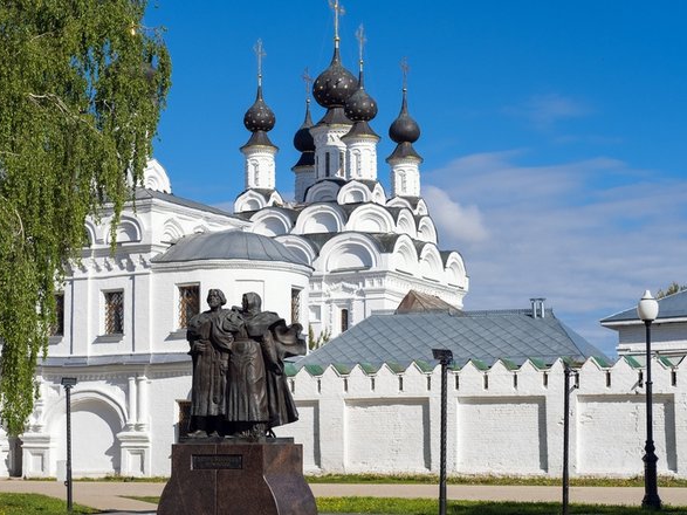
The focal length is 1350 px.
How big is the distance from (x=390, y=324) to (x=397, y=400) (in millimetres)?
4747

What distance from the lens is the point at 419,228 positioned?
2074 inches

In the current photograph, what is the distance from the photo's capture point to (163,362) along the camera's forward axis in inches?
1271

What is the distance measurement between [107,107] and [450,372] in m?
10.3

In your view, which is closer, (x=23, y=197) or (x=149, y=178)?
(x=23, y=197)

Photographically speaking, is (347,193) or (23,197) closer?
(23,197)

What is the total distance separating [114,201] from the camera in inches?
800

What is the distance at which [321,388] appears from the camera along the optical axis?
28.9m

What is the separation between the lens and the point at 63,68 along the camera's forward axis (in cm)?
1928

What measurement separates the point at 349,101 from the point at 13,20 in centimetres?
3368

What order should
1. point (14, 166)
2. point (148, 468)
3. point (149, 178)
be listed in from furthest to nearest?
point (149, 178) > point (148, 468) > point (14, 166)

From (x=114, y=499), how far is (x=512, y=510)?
24.4ft

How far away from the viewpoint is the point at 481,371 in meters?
27.4

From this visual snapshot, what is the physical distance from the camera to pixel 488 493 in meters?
22.6

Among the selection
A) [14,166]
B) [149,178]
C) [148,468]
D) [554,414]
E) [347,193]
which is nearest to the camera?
[14,166]

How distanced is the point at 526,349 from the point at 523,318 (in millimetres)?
1758

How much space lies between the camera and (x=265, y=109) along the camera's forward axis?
55.8 metres

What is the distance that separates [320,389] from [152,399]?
18.5ft

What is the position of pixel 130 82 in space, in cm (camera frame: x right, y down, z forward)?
(-328, -269, 2065)

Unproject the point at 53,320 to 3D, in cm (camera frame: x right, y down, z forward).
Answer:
(-413, 89, 1906)

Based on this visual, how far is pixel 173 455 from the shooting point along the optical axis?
12.6 meters

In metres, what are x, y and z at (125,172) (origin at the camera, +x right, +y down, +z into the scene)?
(-3.40, -1.33, 20.97)

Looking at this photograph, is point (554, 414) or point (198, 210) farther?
point (198, 210)
